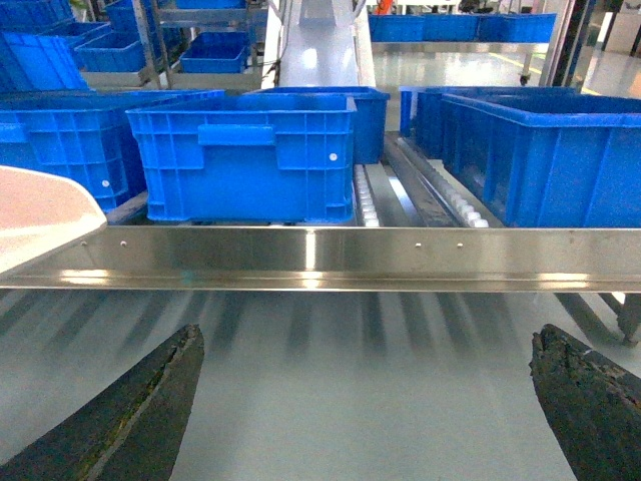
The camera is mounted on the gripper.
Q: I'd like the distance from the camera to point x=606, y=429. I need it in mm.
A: Maybe 75 mm.
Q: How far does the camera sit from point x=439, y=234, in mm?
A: It's about 543 mm away.
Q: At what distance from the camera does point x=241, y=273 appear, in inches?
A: Roughly 22.3 in from the viewpoint.
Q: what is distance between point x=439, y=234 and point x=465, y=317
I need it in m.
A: About 0.617 m apart.
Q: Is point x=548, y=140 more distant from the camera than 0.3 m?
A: Yes
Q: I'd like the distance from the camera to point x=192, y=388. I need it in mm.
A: The camera is 95 mm from point x=192, y=388.
